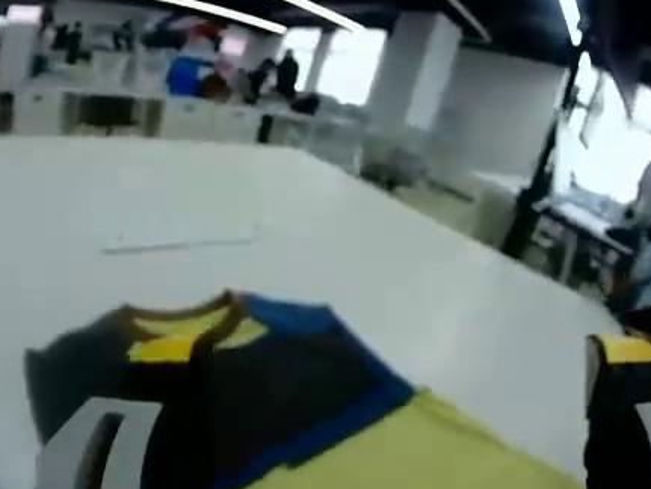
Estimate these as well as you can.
**Along the viewing direction, how far away is the surface at x=438, y=124?**
4.90 meters

**Along the camera's viewing axis, how much farther is the surface at x=444, y=180 than the white pillar near x=405, y=77?**
1.15 meters

**please estimate depth for the surface at x=165, y=193**
0.54 meters

**Guess how far the surface at x=398, y=364 is from the lens.**
0.31 meters

**Is the surface at x=449, y=116 further back in the scene than the shirt near x=354, y=453? True or false?**
true

**Can you tell if the surface at x=487, y=159 is closer to the camera than the surface at x=514, y=295? True or false?**
false

